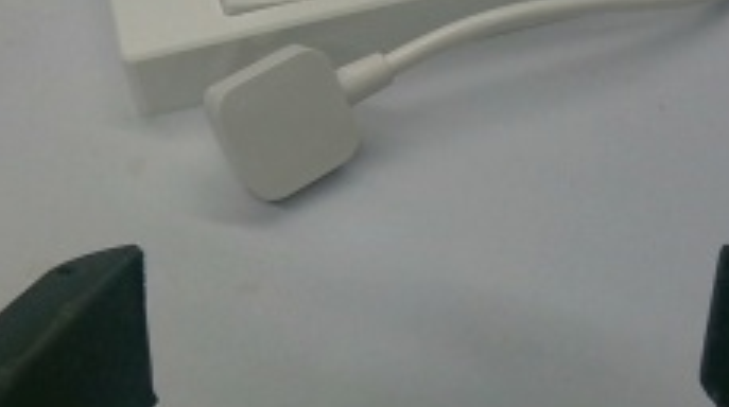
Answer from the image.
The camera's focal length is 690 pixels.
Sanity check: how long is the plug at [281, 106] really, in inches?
Probably 2.1 in.
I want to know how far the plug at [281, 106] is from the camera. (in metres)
The depth is 0.188 m.
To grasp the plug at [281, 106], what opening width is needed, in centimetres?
roughly 3.7 cm
